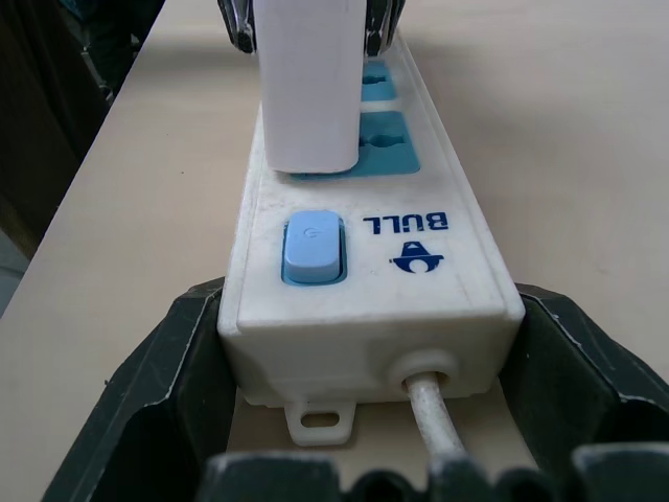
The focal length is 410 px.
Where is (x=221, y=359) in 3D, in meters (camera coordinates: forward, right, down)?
(0.073, -0.019, 0.019)

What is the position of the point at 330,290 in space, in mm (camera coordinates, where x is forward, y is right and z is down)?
(75, 0, 7)

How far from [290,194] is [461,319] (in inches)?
1.82

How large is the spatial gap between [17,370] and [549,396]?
11.3cm

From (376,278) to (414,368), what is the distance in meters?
0.02

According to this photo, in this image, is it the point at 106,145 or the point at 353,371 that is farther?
the point at 106,145

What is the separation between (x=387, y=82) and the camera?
0.435 ft

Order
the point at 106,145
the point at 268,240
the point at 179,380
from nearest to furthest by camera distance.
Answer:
the point at 179,380, the point at 268,240, the point at 106,145

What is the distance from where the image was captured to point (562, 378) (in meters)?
0.07

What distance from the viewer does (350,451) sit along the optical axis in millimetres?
84

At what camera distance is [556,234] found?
124mm

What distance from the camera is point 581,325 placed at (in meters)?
0.07

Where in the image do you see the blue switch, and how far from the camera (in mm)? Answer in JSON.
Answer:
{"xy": [310, 246], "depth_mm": 79}

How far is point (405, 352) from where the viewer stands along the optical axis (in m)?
0.07

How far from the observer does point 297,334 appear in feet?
0.23

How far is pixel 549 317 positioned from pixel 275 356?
0.157 feet

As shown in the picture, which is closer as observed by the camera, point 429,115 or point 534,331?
point 534,331

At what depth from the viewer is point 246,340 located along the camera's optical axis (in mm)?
72

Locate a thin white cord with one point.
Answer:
(433, 413)
